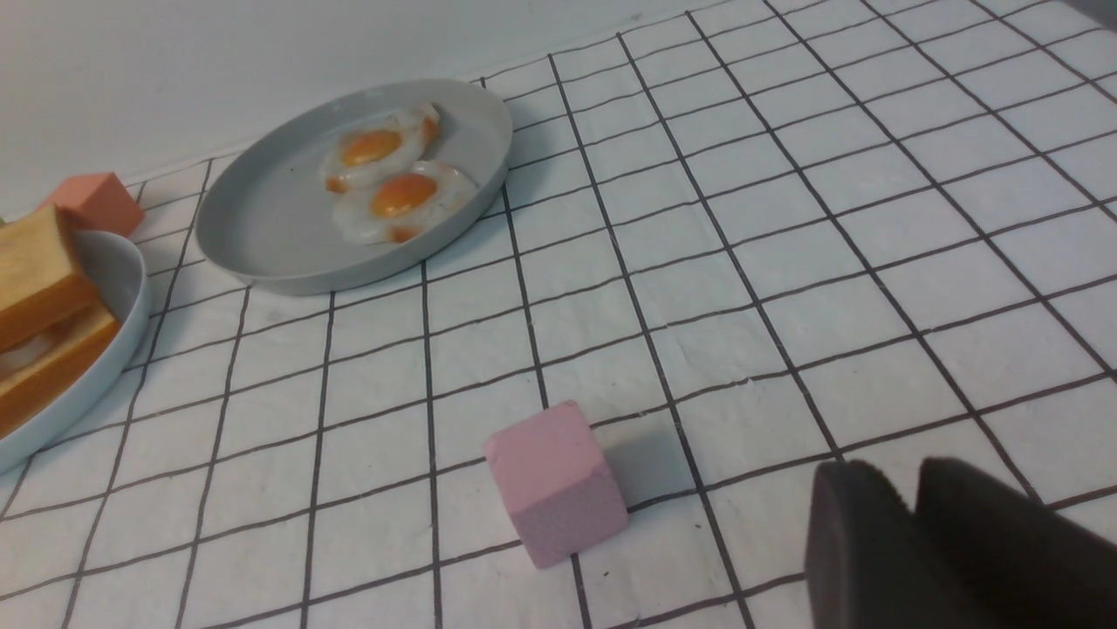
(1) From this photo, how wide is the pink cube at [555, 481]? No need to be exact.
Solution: I'd estimate 3 cm.
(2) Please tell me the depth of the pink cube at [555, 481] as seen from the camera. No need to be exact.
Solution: The pink cube at [555, 481] sits about 24 cm away.
